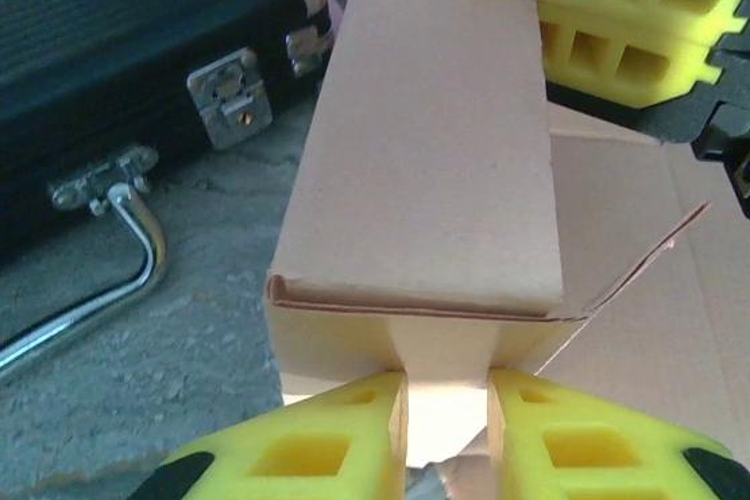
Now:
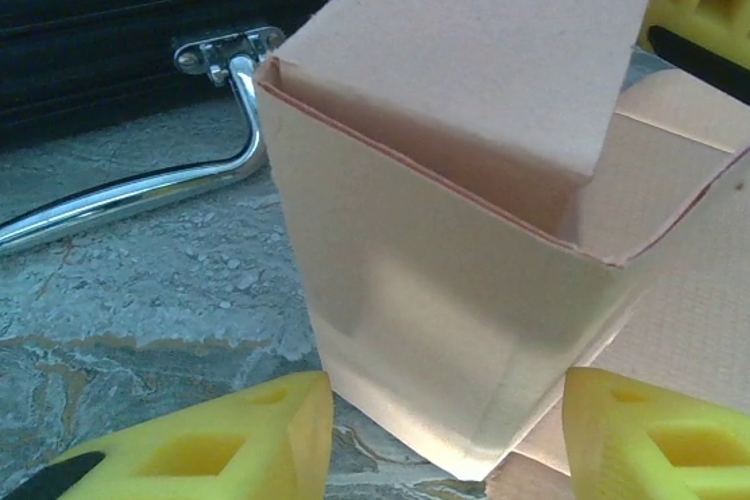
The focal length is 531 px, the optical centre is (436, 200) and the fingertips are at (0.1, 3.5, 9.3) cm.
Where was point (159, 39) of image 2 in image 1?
[35, 188]
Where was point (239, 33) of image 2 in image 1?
[111, 162]
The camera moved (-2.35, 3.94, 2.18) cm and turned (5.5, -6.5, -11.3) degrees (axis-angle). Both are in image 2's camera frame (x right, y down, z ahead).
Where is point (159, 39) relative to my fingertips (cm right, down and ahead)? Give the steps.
Same point in image 1: (35, 188)
Lens distortion: small
Without the rotation = (35, 188) rotated by (-5.5, 6.5, 11.3) degrees = (128, 171)
Shift in y = 171 − 39 = 132 px
Pixels from centre = 171 − 200 = -29 px
Depth = (focal length × move down − pixels from centre × move ahead) ÷ shift = (531 × 3.94 − (-29) × 2.18) ÷ 132 = (2092.14 − (-63.22)) ÷ 132 = 2155.36 ÷ 132 = 16.3 cm
Right of the camera = (x − centre x) × depth ÷ focal length = (159 − 436) × 16.3 ÷ 531 = -8.5 cm
Down from the camera = (y − centre y) × depth ÷ focal length = (39 − 200) × 16.3 ÷ 531 = -4.9 cm
From the fingertips = (right, down, depth) − fingertips = (-8.5, -4.9, 16.3) − (0.1, 3.5, 9.3) = (-8.6, -8.4, 7.0) cm
Between the fingers? no
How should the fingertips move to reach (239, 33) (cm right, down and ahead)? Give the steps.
Same point in image 1: (111, 162)
Lens distortion: small
Without the rotation = (111, 162) rotated by (-5.5, 6.5, 11.3) degrees = (198, 160)
Shift in y = 160 − 33 = 127 px
Pixels from centre = 160 − 200 = -40 px
Depth = (focal length × move down − pixels from centre × move ahead) ÷ shift = (531 × 3.94 − (-40) × 2.18) ÷ 127 = (2092.14 − (-87.2)) ÷ 127 = 2179.34 ÷ 127 = 17.2 cm
Right of the camera = (x − centre x) × depth ÷ focal length = (239 − 436) × 17.2 ÷ 531 = -6.4 cm
Down from the camera = (y − centre y) × depth ÷ focal length = (33 − 200) × 17.2 ÷ 531 = -5.4 cm
From the fingertips = (right, down, depth) − fingertips = (-6.4, -5.4, 17.2) − (0.1, 3.5, 9.3) = (-6.5, -8.9, 7.9) cm
Between the fingers? no
